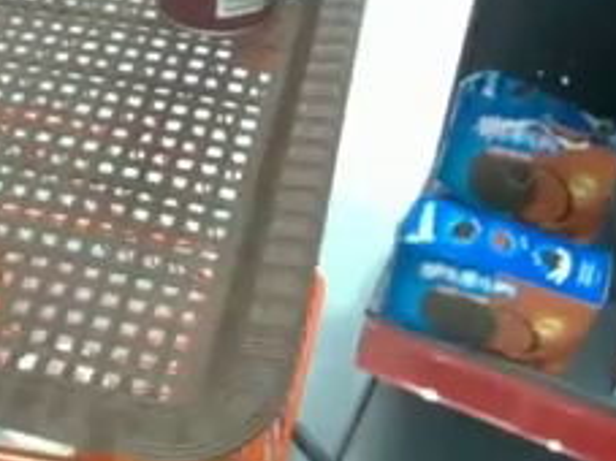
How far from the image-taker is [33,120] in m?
0.413

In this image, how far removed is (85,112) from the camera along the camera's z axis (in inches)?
16.54

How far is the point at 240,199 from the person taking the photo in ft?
1.287

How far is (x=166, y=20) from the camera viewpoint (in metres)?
0.461

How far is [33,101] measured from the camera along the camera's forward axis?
420 mm

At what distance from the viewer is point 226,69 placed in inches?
17.43
